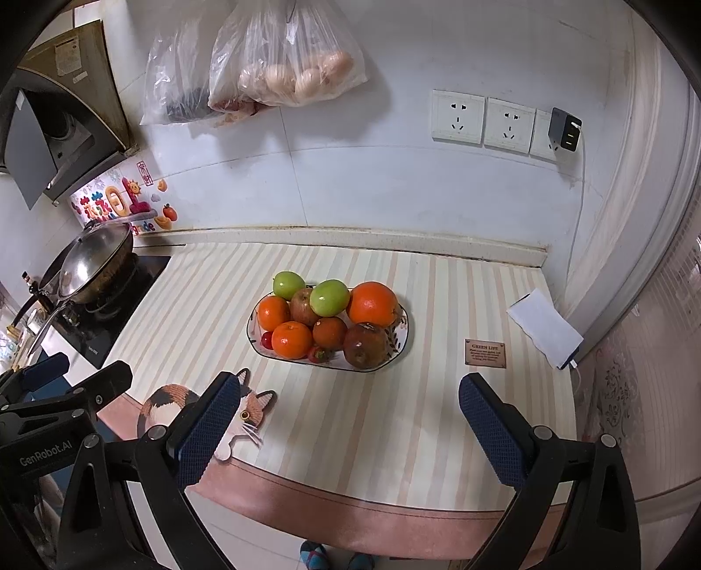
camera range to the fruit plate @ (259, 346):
17 in
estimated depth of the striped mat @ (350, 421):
14 in
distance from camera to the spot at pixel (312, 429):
14 in
